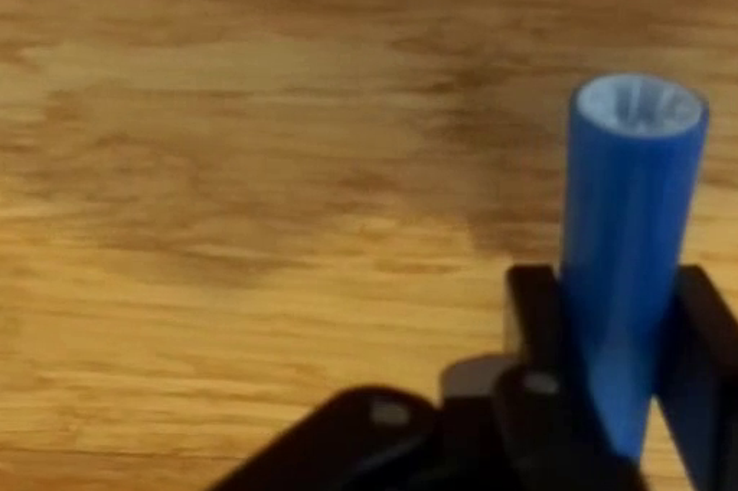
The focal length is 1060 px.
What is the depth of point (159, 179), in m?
0.184
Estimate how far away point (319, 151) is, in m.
0.183
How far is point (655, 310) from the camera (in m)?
0.157
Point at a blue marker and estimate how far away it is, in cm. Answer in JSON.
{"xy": [636, 115], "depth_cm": 14.3}
